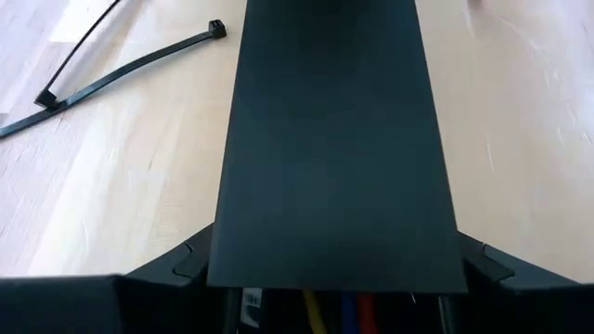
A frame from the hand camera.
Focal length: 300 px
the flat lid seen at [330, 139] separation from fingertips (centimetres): 4.4
